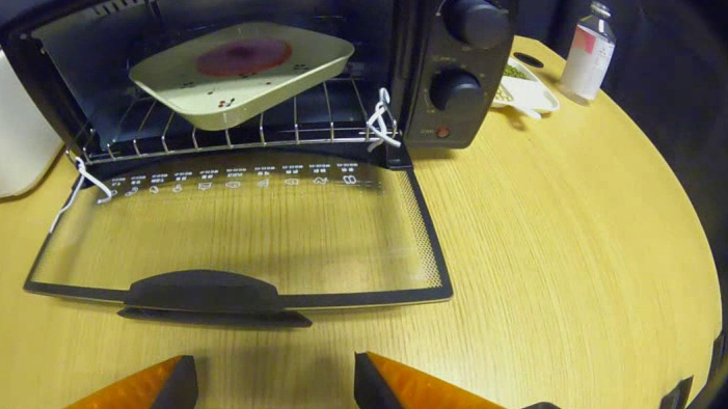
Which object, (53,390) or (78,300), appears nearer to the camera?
(53,390)

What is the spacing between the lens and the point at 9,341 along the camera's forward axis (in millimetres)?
137

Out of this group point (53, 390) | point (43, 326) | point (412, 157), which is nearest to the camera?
point (53, 390)

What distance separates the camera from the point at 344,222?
23.8 centimetres

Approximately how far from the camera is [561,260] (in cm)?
24.0

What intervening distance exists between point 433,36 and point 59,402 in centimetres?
37.0

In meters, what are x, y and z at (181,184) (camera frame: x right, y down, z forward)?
(-0.149, -0.021, 0.251)

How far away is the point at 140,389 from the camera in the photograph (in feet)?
0.29

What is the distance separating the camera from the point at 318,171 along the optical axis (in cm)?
26.5

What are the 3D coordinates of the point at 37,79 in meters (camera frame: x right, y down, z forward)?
(-0.214, -0.111, 0.139)

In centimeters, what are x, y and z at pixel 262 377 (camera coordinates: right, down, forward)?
(-5.3, 11.6, 16.8)

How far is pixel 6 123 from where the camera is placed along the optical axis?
0.18 m

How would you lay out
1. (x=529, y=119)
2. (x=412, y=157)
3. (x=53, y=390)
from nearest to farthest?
(x=53, y=390)
(x=412, y=157)
(x=529, y=119)

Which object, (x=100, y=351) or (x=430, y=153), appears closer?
(x=100, y=351)

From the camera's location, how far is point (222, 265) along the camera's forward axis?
0.677 ft

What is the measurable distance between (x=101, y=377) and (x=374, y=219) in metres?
0.23

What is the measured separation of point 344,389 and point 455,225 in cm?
15.5

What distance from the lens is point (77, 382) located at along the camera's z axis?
0.445ft

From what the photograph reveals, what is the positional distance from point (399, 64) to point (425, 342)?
0.647 ft

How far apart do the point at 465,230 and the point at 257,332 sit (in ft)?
0.56

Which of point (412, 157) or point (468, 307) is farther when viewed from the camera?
point (412, 157)

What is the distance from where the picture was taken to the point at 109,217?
22.5 cm

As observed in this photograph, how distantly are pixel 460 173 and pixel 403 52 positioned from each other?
13.7 centimetres
